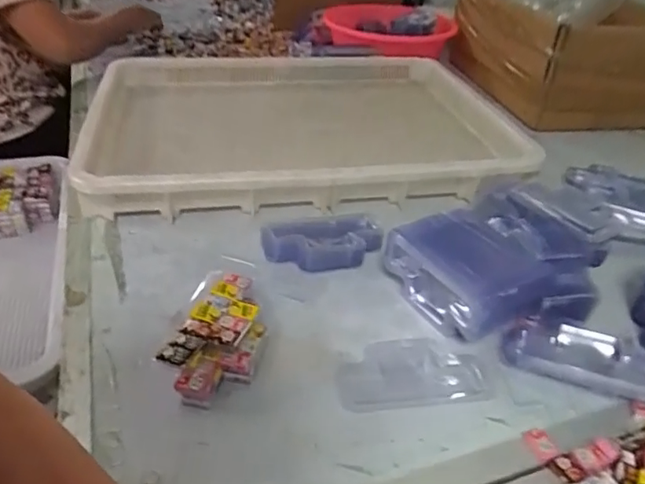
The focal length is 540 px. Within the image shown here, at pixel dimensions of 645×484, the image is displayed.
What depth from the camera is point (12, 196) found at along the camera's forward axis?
0.782 m

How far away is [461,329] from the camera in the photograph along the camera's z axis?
51.9 centimetres

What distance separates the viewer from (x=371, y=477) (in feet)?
1.329

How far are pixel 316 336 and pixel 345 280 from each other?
0.101m

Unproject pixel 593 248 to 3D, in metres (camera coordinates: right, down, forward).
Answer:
(0.308, 0.008, 0.609)

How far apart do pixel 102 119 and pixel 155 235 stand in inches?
15.22

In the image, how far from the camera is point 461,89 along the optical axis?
3.367 feet

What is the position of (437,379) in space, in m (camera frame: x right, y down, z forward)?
(0.104, 0.125, 0.487)

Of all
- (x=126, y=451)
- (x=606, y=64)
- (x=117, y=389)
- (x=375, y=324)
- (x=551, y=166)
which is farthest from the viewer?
(x=551, y=166)

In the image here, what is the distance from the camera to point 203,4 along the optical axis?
1420 millimetres

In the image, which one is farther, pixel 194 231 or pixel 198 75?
pixel 198 75

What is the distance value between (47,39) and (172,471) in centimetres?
88.9

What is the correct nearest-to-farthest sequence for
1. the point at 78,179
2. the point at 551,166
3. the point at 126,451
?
1. the point at 126,451
2. the point at 78,179
3. the point at 551,166

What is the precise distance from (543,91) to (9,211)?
2.936 feet

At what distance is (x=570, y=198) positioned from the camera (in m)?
0.667

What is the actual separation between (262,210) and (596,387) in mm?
436

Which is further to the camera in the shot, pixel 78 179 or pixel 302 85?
pixel 302 85

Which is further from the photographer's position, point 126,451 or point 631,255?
point 631,255

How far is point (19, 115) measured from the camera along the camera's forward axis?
1.040m

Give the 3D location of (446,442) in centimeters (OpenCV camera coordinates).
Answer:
(10.1, 16.3, 43.4)

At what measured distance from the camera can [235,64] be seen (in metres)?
0.955

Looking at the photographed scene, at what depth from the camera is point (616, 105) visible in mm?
922

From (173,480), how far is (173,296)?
0.212 m
